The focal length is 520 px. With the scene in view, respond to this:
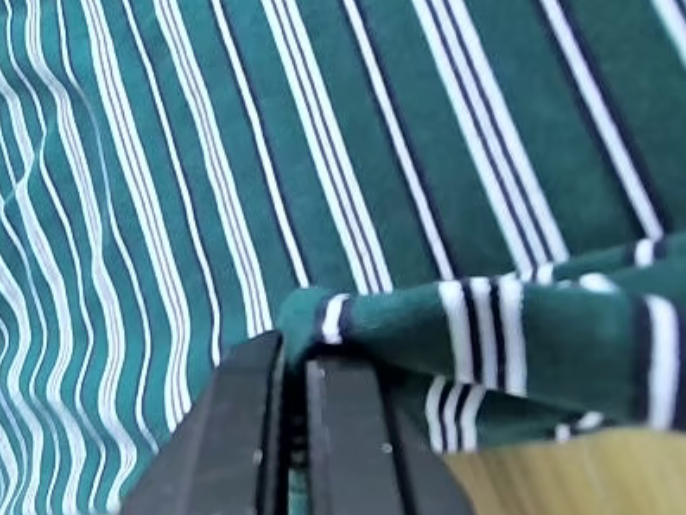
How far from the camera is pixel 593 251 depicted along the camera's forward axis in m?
0.089

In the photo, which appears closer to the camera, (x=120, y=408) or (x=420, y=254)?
(x=420, y=254)

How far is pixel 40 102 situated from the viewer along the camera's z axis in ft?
0.665

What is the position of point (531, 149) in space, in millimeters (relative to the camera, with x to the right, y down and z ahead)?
(33, -19, 99)

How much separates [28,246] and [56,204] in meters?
0.026

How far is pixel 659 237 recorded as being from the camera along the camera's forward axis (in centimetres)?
8.5

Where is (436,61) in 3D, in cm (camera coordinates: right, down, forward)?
(2.0, -4.3, 11.9)

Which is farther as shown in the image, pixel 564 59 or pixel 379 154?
pixel 379 154

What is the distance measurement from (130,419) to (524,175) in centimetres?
13.8

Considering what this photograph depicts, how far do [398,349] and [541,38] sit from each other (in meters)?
0.062

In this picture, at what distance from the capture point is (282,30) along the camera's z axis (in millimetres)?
140

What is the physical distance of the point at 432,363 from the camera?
82mm

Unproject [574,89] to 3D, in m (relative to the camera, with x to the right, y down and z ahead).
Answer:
(0.038, -0.027, 0.092)

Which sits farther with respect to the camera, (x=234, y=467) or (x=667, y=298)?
(x=667, y=298)

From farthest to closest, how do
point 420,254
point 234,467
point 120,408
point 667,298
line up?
point 120,408, point 420,254, point 667,298, point 234,467

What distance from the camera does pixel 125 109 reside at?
0.173 metres

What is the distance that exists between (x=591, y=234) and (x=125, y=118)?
14.7 centimetres

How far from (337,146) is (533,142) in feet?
0.157

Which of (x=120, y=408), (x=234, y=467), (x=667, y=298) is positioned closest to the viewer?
(x=234, y=467)

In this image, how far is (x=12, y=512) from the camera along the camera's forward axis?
212 mm

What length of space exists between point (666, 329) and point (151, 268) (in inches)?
5.50

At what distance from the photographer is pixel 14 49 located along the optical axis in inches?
8.29

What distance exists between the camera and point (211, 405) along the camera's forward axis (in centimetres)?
6.9
